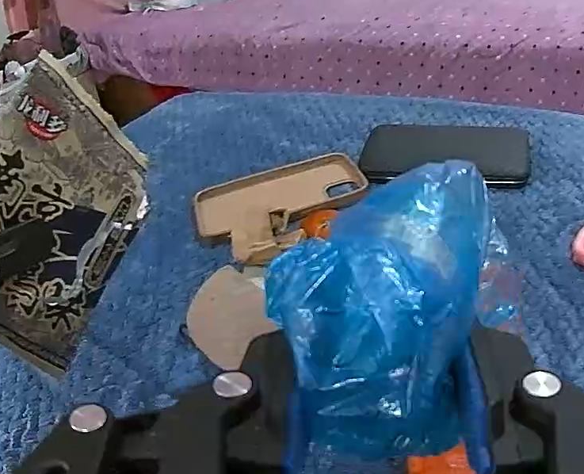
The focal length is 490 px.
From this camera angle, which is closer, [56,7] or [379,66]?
[379,66]

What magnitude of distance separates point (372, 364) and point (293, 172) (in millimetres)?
378

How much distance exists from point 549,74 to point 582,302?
78.6cm

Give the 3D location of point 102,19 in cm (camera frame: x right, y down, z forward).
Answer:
(-75.6, -78.3, 163.4)

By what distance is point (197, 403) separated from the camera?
3.14 inches

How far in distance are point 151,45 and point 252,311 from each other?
1.34 m

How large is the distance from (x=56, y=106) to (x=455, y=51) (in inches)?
36.82

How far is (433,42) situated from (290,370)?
103.0 centimetres

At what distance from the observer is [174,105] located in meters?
0.65

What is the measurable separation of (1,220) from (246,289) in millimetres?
134

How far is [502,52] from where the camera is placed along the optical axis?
89.3cm

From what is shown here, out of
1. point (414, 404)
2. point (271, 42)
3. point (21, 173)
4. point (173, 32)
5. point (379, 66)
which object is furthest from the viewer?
point (173, 32)

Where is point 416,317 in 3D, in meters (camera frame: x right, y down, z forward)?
(0.023, 0.016, 0.090)

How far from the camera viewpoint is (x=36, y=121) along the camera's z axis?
192 millimetres

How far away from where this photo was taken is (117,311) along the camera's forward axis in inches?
13.42

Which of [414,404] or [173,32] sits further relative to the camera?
[173,32]

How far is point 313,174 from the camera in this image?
1.475 feet

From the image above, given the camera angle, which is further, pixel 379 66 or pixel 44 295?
pixel 379 66

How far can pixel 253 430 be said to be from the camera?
7.8 centimetres

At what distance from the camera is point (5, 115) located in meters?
0.18

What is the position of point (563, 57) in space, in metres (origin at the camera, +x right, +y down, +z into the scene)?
(0.545, -0.357, 0.830)

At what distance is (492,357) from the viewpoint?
0.288 ft

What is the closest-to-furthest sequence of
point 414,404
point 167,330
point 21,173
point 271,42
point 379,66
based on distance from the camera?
point 414,404, point 21,173, point 167,330, point 379,66, point 271,42
